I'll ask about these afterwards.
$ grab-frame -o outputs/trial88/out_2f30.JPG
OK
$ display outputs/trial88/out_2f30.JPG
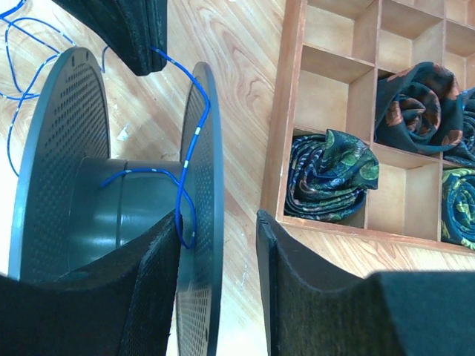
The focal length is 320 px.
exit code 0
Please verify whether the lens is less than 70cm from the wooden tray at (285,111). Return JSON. {"result": true}
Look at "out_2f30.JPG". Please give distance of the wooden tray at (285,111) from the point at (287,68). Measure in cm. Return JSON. {"result_cm": 5.0}
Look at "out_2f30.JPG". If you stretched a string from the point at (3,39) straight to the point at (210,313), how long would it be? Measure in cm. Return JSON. {"result_cm": 31.8}
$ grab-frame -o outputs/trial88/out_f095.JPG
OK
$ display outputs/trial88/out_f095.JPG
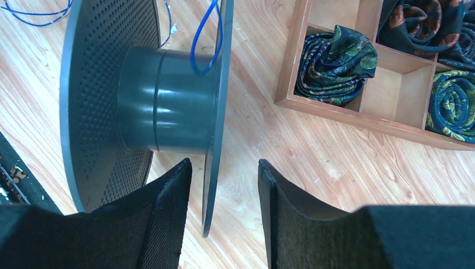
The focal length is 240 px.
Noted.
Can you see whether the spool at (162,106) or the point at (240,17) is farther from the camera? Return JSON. {"result": "point at (240,17)"}
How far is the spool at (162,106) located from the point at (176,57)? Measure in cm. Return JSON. {"result_cm": 3.7}
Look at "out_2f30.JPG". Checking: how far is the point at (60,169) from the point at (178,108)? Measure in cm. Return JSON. {"result_cm": 19.3}
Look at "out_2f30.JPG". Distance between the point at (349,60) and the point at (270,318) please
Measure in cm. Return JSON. {"result_cm": 29.9}
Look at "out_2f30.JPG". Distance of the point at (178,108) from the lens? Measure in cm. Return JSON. {"result_cm": 31.7}
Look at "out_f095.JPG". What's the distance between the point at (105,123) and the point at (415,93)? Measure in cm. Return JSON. {"result_cm": 35.1}
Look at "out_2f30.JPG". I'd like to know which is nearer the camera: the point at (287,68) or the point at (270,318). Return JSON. {"result": "point at (270,318)"}
